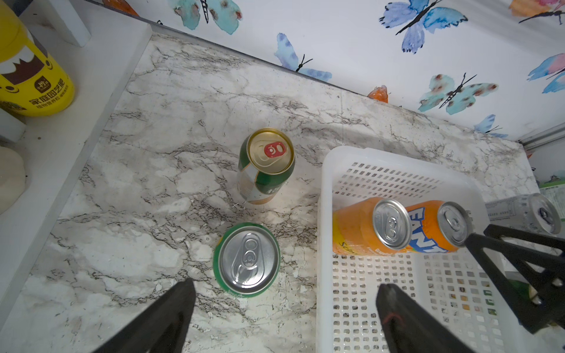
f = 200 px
If the image is turned a quarter turn counterclockwise, does the orange can at [371, 224] end up lower or higher than the bright green can at [248, 250]? -> higher
Measuring each object's horizontal distance from the right edge of the image, which is farther, the bright green can at [248, 250] or the orange can at [371, 224]? -> the bright green can
Seen through the front of a slide of this image, which side holds the basket at [446, 282], left or right? -> right
